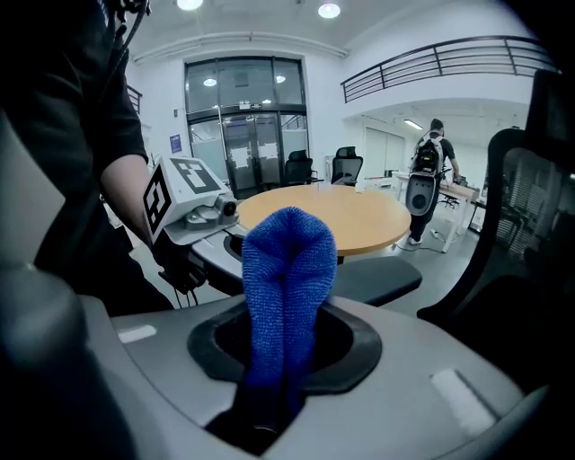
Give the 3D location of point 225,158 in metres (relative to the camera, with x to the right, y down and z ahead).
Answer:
(-1.743, -1.841, 3.408)

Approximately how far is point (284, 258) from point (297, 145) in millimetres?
4642

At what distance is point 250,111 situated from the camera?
311.7 centimetres

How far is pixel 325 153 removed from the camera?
13.167ft

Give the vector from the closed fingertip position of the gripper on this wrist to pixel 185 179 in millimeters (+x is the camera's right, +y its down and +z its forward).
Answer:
(-99, -99, 11)

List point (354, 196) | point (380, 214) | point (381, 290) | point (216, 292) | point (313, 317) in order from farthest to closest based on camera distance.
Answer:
point (216, 292) → point (354, 196) → point (380, 214) → point (381, 290) → point (313, 317)

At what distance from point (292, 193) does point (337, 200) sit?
1.135 ft

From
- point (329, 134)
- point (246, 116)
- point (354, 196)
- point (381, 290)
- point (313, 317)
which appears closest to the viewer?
point (313, 317)

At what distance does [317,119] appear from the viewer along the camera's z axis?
3.51m

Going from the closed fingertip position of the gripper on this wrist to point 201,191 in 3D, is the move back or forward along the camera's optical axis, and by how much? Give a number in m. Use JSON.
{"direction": "forward", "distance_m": 0.021}

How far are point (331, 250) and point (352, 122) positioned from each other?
5.66m

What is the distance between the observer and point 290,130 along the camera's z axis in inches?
146.45

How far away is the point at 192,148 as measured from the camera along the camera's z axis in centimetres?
302.6

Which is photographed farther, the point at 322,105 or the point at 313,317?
the point at 322,105

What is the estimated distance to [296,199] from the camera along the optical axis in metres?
0.82

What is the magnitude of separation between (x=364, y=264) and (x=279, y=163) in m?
4.25

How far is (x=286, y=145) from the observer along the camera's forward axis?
3.86 metres

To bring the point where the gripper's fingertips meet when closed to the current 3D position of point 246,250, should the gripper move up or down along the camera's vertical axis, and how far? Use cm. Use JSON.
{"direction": "up", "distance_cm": 3.8}

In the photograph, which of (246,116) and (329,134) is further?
(329,134)

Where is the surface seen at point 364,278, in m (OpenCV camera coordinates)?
(0.119, 0.085, 0.187)

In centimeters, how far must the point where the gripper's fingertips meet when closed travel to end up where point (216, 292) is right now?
135.2

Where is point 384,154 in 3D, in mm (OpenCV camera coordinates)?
(4276, -3078, 4825)

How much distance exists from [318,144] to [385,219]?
420.3cm

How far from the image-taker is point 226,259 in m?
0.12

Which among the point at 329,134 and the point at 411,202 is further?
the point at 329,134

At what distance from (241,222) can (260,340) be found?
1.757ft

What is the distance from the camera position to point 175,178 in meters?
0.11
